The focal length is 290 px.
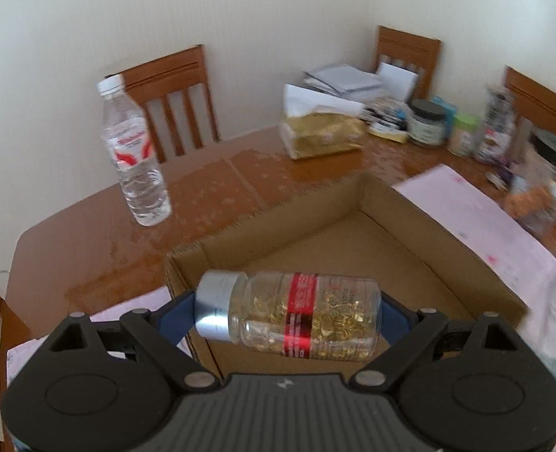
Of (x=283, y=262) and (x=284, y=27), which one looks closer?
(x=283, y=262)

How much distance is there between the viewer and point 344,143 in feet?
1.595

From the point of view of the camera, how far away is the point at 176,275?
26.2 cm

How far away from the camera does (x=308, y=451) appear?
39 millimetres

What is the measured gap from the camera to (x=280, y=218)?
1.016 ft

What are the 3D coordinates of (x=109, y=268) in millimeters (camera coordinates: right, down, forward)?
(-235, 59, 351)

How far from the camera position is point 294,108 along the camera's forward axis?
460 mm

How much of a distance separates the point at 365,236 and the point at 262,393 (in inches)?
12.04

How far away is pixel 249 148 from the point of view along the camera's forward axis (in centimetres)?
53.6

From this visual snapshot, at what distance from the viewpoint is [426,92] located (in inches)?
42.65

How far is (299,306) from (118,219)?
0.408 meters

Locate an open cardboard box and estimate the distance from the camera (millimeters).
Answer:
(370, 194), 339 millimeters

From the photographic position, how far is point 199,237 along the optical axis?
0.381m

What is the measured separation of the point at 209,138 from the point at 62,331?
117.2cm

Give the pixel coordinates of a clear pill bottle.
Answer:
(308, 316)

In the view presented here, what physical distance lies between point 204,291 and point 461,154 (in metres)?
0.543

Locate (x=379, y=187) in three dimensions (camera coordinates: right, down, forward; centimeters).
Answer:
(11.7, -4.5, 31.9)

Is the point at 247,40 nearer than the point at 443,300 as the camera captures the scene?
No
